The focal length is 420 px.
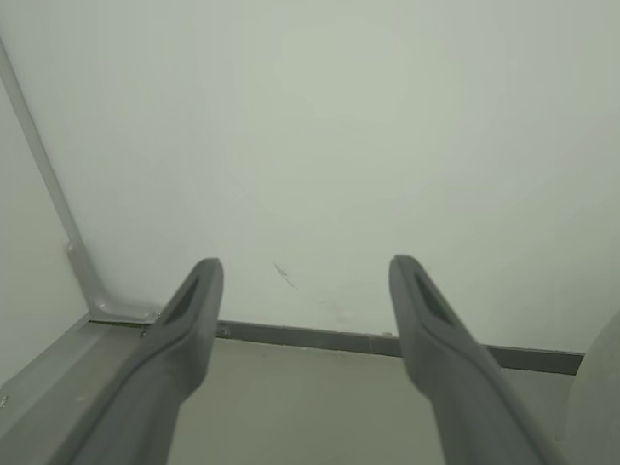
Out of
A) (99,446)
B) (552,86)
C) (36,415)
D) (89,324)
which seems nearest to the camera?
(99,446)

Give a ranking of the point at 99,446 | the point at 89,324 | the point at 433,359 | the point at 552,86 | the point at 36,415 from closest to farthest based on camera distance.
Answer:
1. the point at 99,446
2. the point at 433,359
3. the point at 552,86
4. the point at 36,415
5. the point at 89,324

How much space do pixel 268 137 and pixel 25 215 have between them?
1.876ft

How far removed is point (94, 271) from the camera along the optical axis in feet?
3.38

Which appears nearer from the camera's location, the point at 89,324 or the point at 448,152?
the point at 448,152

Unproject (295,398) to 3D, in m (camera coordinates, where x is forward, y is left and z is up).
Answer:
(0.801, 0.028, -0.326)

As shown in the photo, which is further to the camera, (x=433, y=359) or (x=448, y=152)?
(x=448, y=152)

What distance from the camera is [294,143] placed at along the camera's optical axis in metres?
0.75

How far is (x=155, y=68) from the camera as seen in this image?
77.0cm

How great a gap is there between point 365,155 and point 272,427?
0.51 meters

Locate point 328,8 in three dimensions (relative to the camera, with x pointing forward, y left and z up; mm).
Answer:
(649, -25, 317)

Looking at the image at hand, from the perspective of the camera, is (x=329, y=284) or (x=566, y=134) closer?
(x=566, y=134)

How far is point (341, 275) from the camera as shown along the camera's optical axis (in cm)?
84.1

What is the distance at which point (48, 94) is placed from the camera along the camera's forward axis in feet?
2.83

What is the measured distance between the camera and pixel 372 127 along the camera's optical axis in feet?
2.31

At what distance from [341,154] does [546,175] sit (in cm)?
31.0

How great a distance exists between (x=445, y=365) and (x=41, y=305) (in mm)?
1041

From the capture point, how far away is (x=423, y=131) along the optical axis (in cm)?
68.3

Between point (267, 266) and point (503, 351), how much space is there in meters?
0.49

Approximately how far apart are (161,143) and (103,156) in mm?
155

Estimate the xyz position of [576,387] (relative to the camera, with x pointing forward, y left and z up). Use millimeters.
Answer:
(491, -315, -183)

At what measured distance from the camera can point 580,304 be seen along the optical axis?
73.2 cm

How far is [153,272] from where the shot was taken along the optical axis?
0.98 m
